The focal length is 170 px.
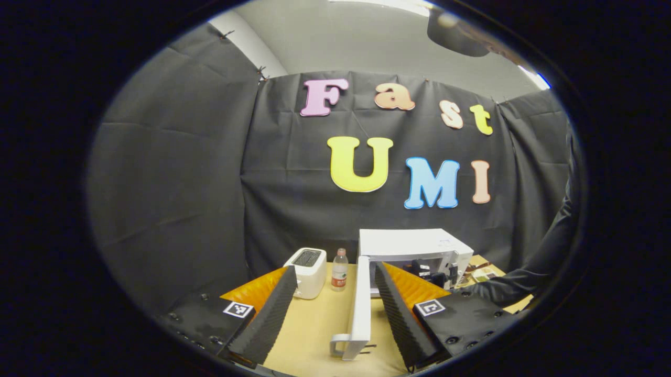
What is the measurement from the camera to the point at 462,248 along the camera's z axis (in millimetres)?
466

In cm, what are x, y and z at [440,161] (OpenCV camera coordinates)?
(62.7, -21.3, 85.0)

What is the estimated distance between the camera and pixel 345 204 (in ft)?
2.843

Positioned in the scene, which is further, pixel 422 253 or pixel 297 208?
pixel 297 208

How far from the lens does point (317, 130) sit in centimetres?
88.9

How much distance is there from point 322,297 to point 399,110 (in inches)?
46.95

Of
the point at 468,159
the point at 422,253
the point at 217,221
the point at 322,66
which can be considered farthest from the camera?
the point at 322,66

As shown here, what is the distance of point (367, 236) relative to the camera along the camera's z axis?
678mm

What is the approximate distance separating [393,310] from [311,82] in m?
1.267

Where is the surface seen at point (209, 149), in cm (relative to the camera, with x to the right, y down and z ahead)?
(-60.8, -23.4, 61.4)

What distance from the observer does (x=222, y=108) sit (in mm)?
645

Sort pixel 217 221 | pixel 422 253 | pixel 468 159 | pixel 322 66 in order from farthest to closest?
pixel 322 66 → pixel 468 159 → pixel 217 221 → pixel 422 253

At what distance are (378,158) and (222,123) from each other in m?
0.882

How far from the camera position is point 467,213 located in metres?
0.820

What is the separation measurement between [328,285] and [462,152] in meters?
1.169

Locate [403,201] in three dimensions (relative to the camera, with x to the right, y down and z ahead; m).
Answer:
(0.372, 0.060, 0.865)

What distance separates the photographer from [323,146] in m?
0.883

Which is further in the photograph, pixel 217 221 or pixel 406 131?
pixel 406 131

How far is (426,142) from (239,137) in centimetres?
109.4

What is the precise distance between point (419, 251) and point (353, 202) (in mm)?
450

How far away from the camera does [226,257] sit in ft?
2.275

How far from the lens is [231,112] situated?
0.711 metres
